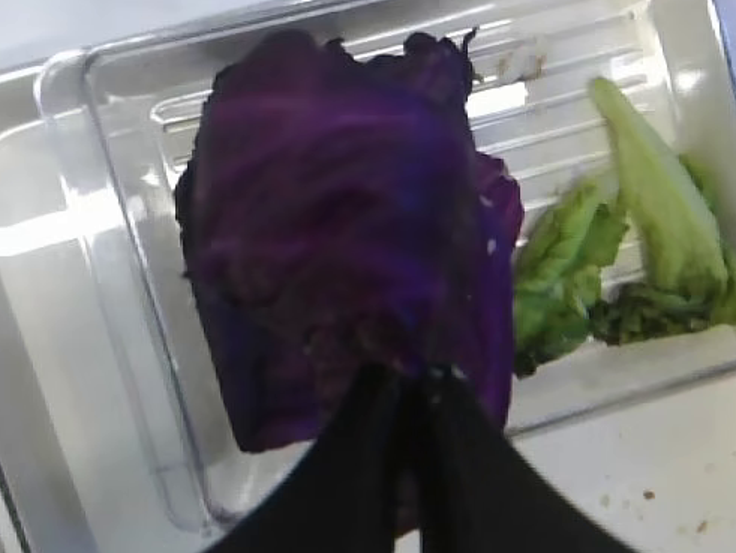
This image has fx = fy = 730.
distance camera the point at (66, 12)
(in mm)
232

Need depth of the point at (567, 463) from the camera. (in mm)
260

Range to the point at (562, 269) (mm)?
237

Which has the larger distance to the camera, the point at (402, 414) or the point at (684, 346)?
point at (684, 346)

Is the point at (113, 57) more in the foreground than the point at (733, 316)? (yes/no)
Yes

